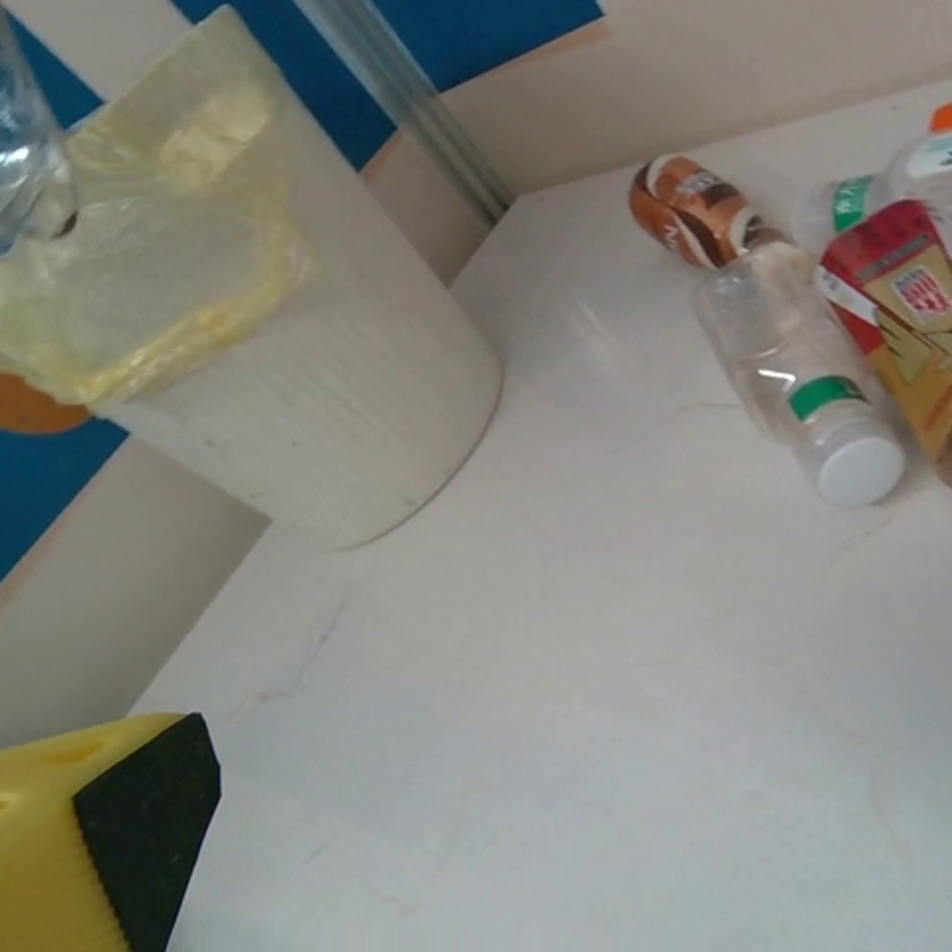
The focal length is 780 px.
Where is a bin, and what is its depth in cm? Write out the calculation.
Pixel: (332, 397)
Edges: (71, 154), (392, 527)
Apparent span = sqrt((392 - 71)^2 + (527 - 154)^2) = 492 px
Physical span ≈ 29.4 cm
Depth = focal length * physical span / apparent span = 780 * 29.4 / 492 = 46.6 cm
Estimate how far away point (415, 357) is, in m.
0.531
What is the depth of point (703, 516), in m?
0.405
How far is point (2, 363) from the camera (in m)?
0.429
